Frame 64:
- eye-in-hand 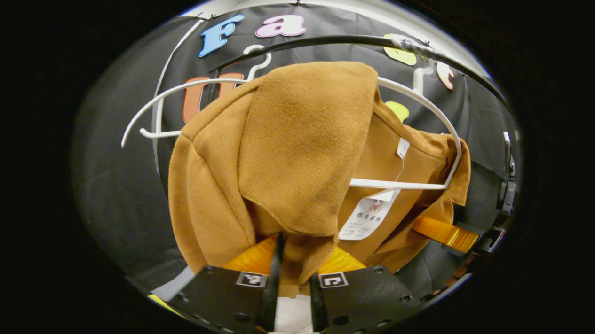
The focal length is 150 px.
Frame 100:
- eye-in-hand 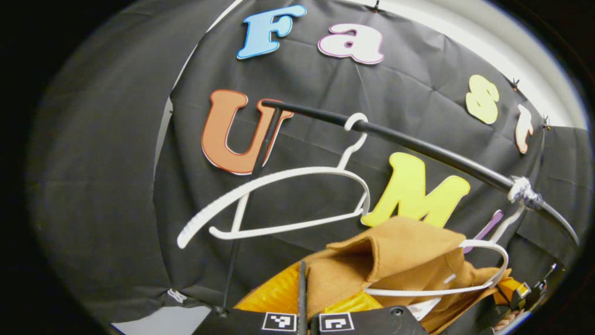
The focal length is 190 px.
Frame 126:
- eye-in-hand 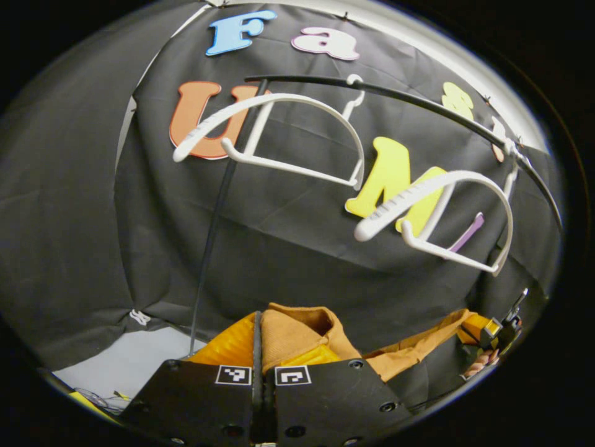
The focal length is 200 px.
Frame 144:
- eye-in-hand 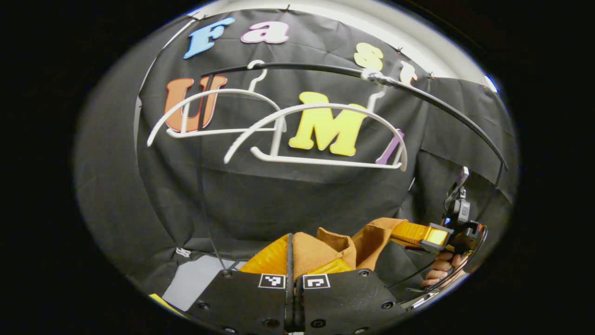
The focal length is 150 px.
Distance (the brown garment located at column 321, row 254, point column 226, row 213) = 75.3 cm
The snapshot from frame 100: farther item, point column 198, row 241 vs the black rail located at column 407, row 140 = Point column 198, row 241
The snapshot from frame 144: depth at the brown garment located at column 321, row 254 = 9.2 cm
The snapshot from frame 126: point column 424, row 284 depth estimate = 65.4 cm
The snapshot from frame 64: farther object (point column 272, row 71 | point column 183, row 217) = Point column 183, row 217
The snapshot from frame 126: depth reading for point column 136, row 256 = 59.1 cm
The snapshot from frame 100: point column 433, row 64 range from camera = 44.6 cm
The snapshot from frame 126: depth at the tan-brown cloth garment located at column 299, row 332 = 9.8 cm
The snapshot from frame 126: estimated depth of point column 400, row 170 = 50.9 cm
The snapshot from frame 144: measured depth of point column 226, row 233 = 77.1 cm
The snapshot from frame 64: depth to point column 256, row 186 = 7.8 cm
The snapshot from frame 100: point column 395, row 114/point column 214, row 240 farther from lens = Point column 214, row 240
